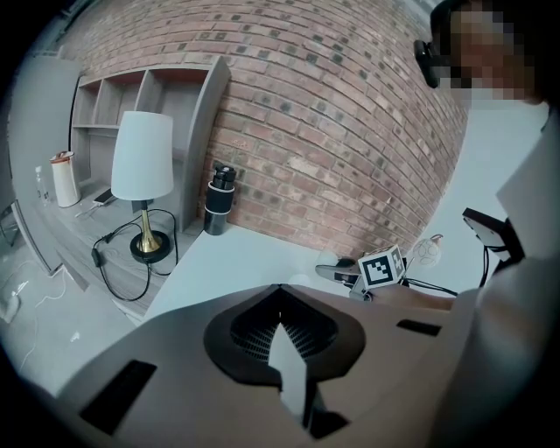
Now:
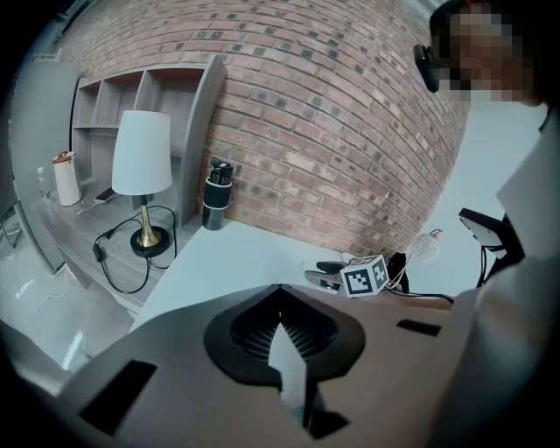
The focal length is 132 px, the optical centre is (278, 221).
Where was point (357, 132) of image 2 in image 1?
[360, 138]
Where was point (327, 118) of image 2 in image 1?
[331, 123]
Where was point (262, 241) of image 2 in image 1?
[265, 247]
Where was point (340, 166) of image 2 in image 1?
[343, 172]
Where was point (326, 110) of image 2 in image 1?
[330, 115]
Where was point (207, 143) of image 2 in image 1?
[210, 146]
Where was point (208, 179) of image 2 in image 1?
[211, 184]
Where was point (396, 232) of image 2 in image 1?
[397, 237]
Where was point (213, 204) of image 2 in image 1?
[215, 209]
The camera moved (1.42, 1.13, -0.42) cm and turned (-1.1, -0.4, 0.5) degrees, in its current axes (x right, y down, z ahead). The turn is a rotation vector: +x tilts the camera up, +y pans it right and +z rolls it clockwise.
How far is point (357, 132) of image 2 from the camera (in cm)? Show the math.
Same point in image 1: (360, 138)
Lens distortion: too large to triangulate
Estimated depth ≈ 42.4 cm
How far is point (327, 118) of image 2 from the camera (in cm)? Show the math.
Same point in image 1: (331, 123)
Lens distortion: too large to triangulate
Estimated depth ≈ 40.4 cm
